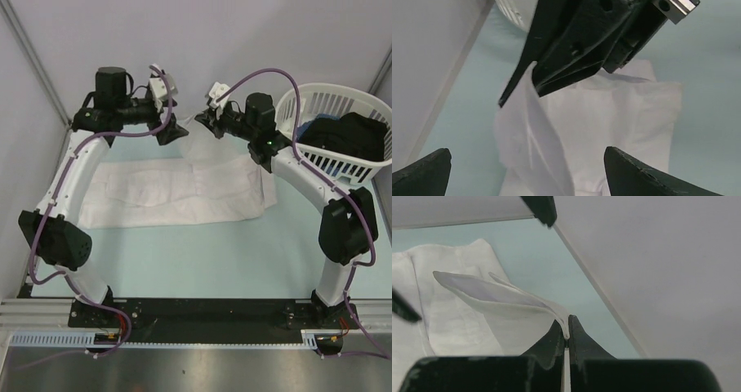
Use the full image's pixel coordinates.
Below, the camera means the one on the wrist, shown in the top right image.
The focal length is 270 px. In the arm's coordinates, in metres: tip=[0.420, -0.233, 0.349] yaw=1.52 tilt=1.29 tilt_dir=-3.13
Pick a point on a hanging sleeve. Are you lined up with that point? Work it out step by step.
Hanging sleeve: pixel (537, 155)
Going straight down, the gripper lands at: (537, 167)
Error right in the image: about 0.002 m
Error up in the image: about 0.006 m
Image right, in the arm's axes = (cos(yaw), sin(yaw)) = (cos(1.52), sin(1.52)) = (0.051, 0.999)
Image up, in the arm's axes = (-sin(yaw), cos(yaw)) = (-0.999, 0.051)
Move = error right * image right + error up * image up = 0.002 * (0.051, 0.999) + 0.006 * (-0.999, 0.051) = (-0.006, 0.002) m
Goal = tip + move = (0.420, -0.233) + (-0.006, 0.002) = (0.414, -0.231) m
Length of the move = sqrt((-0.006)^2 + 0.002^2) = 0.006 m
Lined up (within 0.02 m)? 0.006 < 0.02, so yes
